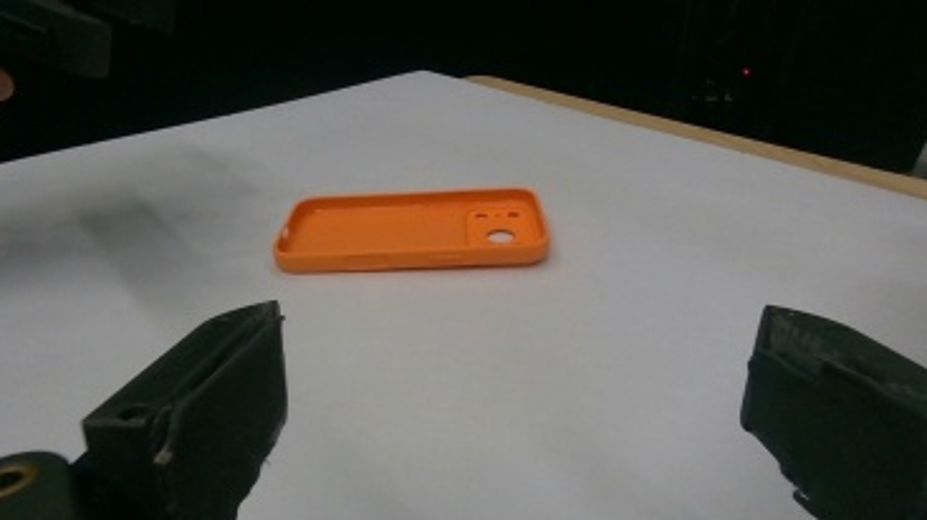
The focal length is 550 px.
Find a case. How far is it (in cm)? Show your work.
Position in the image: (418, 230)
Opposite edges: (278, 235), (545, 225)
Size in the image = √((545 − 278)² + (235 − 225)²) = 267 px
Physical size ≈ 15.7 cm
Depth = focal length × physical size / size in the image = 550 × 15.7 / 267 = 32.3 cm
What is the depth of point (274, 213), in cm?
36.3
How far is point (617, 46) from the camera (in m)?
1.46
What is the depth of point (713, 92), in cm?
173.8
